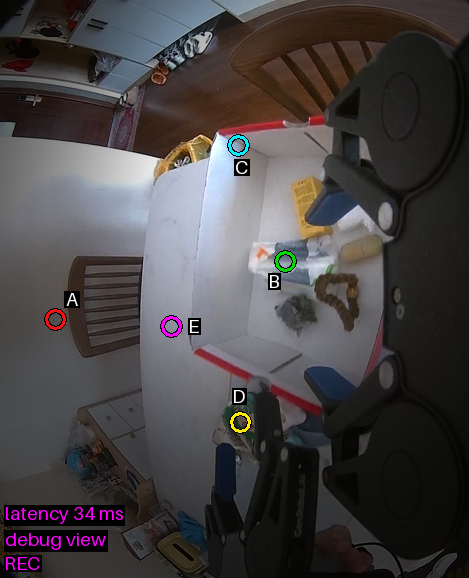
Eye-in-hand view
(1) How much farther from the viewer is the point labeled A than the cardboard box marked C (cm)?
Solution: 67.5 centimetres
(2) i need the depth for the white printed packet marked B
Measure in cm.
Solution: 30.5 centimetres
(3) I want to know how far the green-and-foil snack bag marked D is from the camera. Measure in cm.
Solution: 39.4 centimetres
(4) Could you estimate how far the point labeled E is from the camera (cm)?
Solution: 54.5 centimetres
